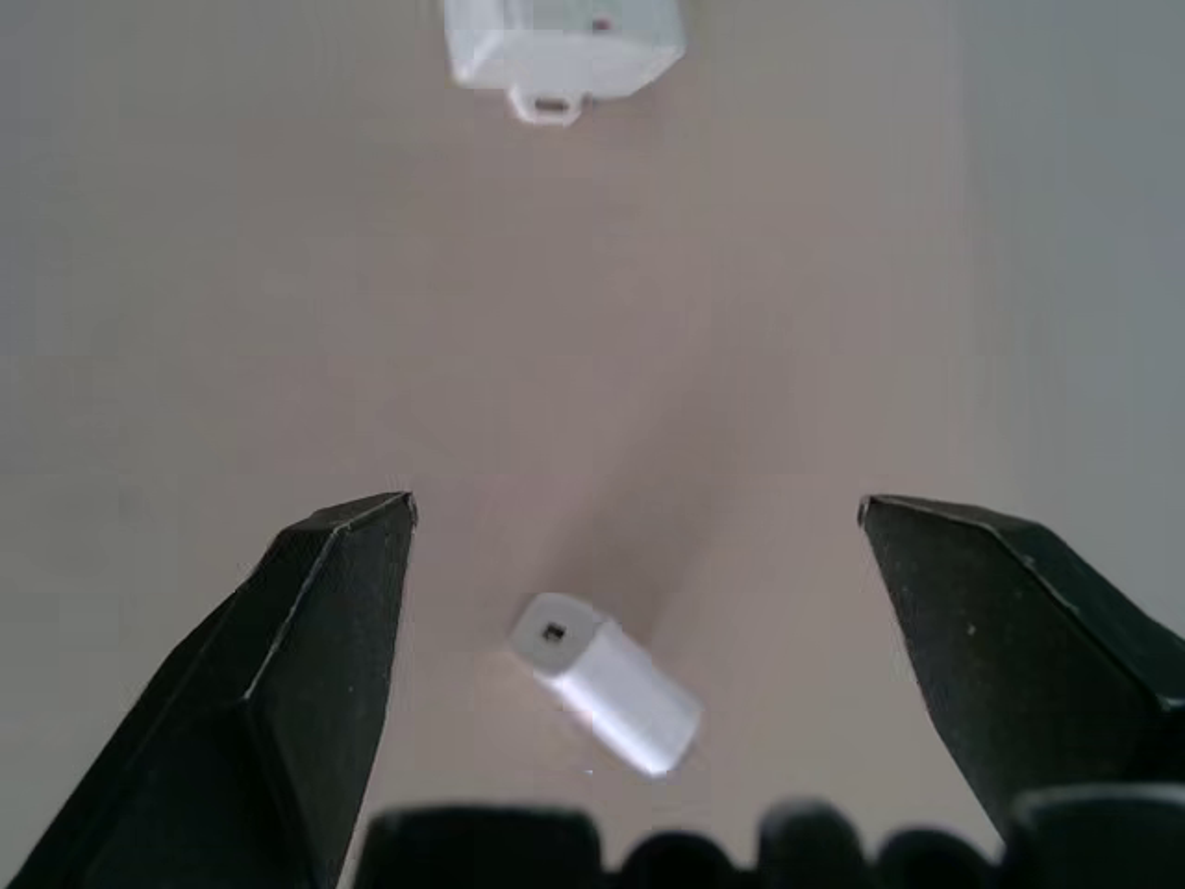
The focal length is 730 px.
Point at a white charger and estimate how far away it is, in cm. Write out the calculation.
Position in the image: (608, 682)
Edges: (527, 604), (684, 753)
Size in pixels = √((684 − 527)² + (753 − 604)²) = 216 px
Actual size ≈ 6.7 cm
Distance = focal length × actual size / size in pixels = 730 × 6.7 / 216 = 22.6 cm
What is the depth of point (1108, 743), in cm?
6.1
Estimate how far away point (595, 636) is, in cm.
21.6
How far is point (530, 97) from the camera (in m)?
0.235
